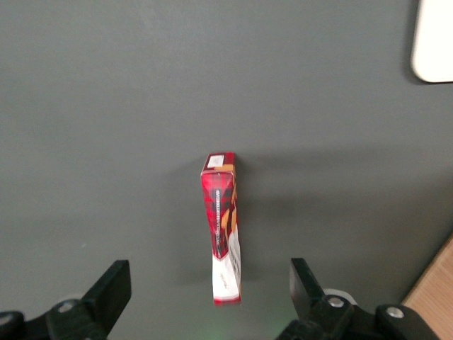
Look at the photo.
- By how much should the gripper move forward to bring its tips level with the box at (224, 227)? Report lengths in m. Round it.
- 0.17 metres
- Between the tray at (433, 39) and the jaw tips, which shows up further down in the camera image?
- The jaw tips
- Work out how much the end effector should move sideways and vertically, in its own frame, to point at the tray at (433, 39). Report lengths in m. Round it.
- Right by 0.30 metres / up by 0.20 metres
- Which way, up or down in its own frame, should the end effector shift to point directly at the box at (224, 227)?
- Down
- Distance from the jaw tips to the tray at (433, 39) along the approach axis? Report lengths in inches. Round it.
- 10 inches
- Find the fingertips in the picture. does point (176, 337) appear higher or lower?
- Lower
